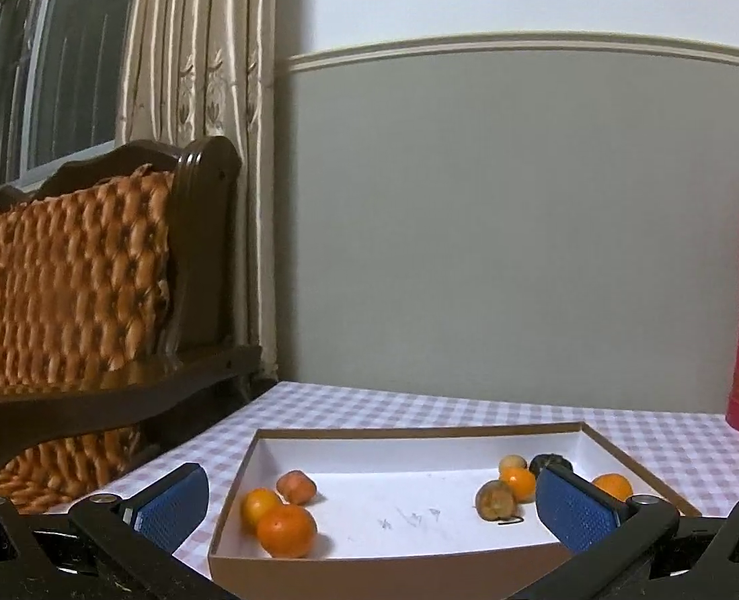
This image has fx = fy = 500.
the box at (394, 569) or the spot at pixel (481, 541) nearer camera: The box at (394, 569)
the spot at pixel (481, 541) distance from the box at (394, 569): 0.113 m
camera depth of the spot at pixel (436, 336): 0.767 m
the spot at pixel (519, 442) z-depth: 0.465 m
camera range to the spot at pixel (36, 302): 0.762 m
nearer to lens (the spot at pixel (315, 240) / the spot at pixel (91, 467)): The spot at pixel (91, 467)
